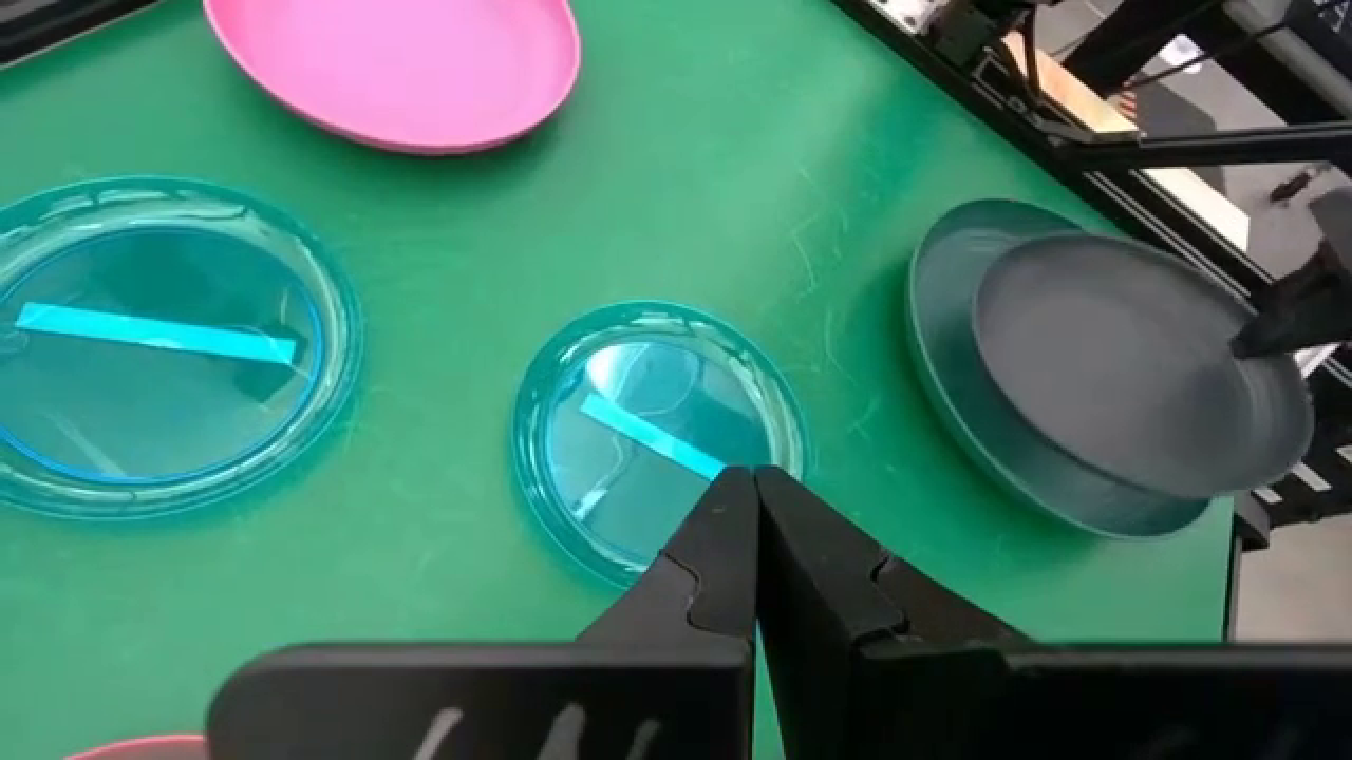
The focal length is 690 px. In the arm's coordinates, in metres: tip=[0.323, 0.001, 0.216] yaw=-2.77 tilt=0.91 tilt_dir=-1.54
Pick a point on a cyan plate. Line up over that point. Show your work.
Cyan plate: at (658, 431)
Going straight down, the gripper lands at: (501, 661)
Gap right in the image: about 0.066 m
Gap up in the image: about 0.115 m
Image right, in the arm's axes = (cos(yaw), sin(yaw)) = (cos(-2.77), sin(-2.77)) = (-0.932, -0.363)
Image up, in the arm's axes = (-sin(yaw), cos(yaw)) = (0.363, -0.932)
Move = gap right * image right + gap up * image up = 0.066 * (-0.932, -0.363) + 0.115 * (0.363, -0.932) = (-0.020, -0.131) m
Target = tip + move = (0.323, 0.001) + (-0.020, -0.131) = (0.303, -0.130) m
Length of the move = sqrt((-0.020)^2 + (-0.131)^2) = 0.133 m
Already lined up (within 0.02 m)? 0.133 >= 0.02, so no
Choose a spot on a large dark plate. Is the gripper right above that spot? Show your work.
Large dark plate: at (953, 402)
Going straight down, the gripper lands at: (501, 661)
Gap right in the image: about 0.242 m
Gap up in the image: about 0.151 m
Image right, in the arm's axes = (cos(yaw), sin(yaw)) = (cos(-2.77), sin(-2.77)) = (-0.932, -0.363)
Image up, in the arm's axes = (-sin(yaw), cos(yaw)) = (0.363, -0.932)
Move = gap right * image right + gap up * image up = 0.242 * (-0.932, -0.363) + 0.151 * (0.363, -0.932) = (-0.171, -0.229) m
Target = tip + move = (0.323, 0.001) + (-0.171, -0.229) = (0.152, -0.228) m
Length of the move = sqrt((-0.171)^2 + (-0.229)^2) = 0.286 m
Lined up (within 0.02 m)? 0.286 >= 0.02, so no
